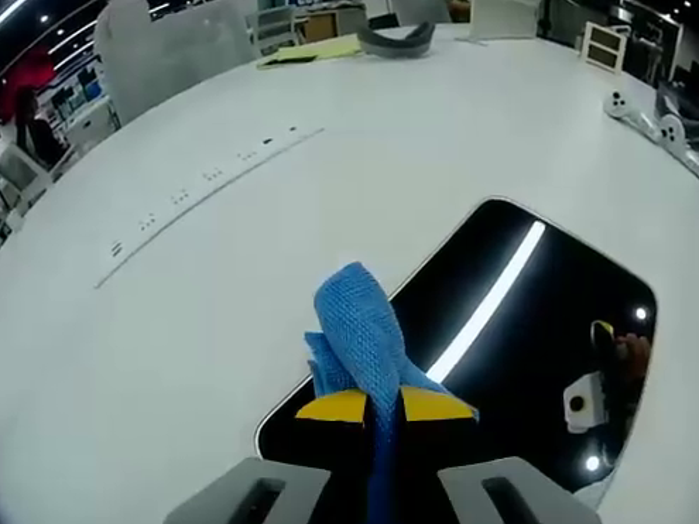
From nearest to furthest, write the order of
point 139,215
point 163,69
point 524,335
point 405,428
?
1. point 405,428
2. point 524,335
3. point 139,215
4. point 163,69

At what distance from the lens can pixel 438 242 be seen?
185mm

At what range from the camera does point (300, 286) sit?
0.177 m

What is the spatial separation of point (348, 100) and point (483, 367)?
358 mm

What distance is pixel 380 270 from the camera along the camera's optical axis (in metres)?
0.177

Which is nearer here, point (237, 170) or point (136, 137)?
point (237, 170)

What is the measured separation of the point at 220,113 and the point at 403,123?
302 millimetres

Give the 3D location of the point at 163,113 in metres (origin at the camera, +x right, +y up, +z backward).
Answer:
(-0.424, 0.324, -0.511)

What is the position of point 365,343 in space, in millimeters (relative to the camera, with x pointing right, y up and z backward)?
(6, -31, -111)

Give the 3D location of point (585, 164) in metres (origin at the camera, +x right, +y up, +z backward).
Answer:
(0.246, 0.103, -0.230)

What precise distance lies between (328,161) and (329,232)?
0.091 meters

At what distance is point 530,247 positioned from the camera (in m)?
0.167

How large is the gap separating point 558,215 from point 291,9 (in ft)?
9.812

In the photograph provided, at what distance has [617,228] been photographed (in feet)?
0.566

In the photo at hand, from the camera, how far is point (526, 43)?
30.40 inches

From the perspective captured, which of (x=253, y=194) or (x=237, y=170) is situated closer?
(x=253, y=194)

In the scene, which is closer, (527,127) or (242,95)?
(527,127)

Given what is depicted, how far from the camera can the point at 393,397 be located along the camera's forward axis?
9.9 centimetres

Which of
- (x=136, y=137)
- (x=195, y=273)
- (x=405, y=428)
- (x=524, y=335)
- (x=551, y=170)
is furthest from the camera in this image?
(x=136, y=137)

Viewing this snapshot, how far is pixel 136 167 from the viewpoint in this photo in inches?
13.49

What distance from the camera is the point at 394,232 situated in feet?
0.640

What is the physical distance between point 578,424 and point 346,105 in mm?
395

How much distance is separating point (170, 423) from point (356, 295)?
0.426 feet
